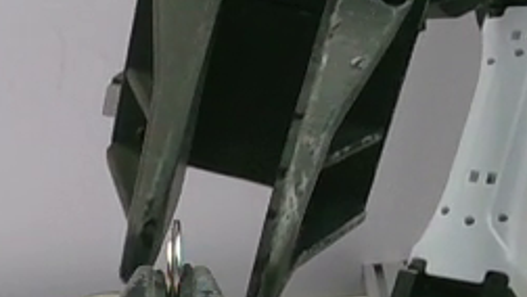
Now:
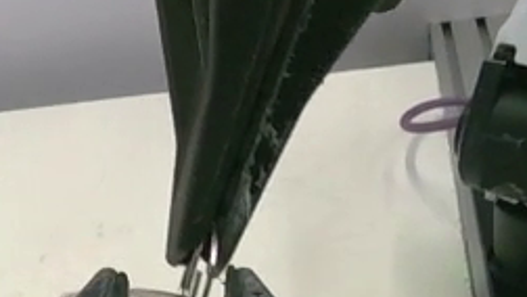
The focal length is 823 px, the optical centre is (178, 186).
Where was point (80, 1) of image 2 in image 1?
[41, 234]
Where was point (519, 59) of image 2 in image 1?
[429, 270]
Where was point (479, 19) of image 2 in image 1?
[407, 262]
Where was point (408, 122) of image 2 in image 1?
out of view
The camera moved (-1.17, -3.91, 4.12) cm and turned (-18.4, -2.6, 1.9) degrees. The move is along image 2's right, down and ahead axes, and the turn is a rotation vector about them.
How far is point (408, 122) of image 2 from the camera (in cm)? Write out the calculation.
Same point in image 1: out of view, so can't triangulate
Estimated depth ≈ 63.8 cm
